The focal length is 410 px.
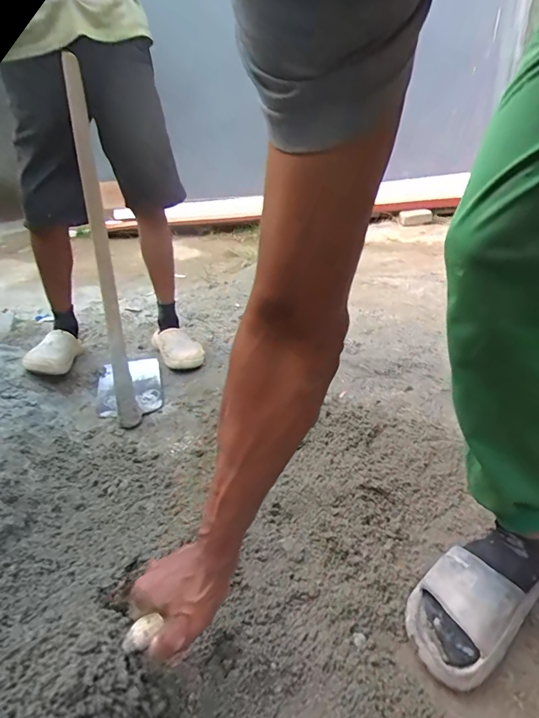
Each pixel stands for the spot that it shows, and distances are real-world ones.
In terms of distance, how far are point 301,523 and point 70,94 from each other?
1.004m

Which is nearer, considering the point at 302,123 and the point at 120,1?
the point at 302,123

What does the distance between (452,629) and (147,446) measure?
2.329ft

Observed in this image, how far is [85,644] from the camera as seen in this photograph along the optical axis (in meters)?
0.439

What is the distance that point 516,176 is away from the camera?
1.293 feet

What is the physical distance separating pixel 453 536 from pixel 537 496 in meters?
0.219

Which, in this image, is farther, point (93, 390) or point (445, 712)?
point (93, 390)

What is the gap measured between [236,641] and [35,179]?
1198mm

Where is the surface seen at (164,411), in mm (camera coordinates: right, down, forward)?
(-285, 143, 1125)

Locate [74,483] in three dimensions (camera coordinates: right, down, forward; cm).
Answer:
(-40.4, 25.9, 85.9)

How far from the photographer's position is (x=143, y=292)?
2459 millimetres

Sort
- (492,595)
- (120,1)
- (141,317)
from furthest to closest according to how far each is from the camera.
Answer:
(141,317) > (120,1) > (492,595)

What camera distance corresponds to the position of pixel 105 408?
3.728 ft

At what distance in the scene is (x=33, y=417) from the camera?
1012mm

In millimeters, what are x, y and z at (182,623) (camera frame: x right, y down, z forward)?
(-87, 266, 417)

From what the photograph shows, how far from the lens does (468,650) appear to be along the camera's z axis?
1.693 feet

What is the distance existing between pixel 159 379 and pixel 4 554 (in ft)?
2.126

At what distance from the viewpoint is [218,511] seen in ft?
1.317

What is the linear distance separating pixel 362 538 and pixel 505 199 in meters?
0.534

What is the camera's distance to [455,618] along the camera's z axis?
534 mm

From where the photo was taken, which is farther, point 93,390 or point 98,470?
point 93,390

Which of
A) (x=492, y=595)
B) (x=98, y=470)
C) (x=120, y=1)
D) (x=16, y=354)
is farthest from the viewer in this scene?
(x=16, y=354)

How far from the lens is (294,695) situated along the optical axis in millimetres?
510
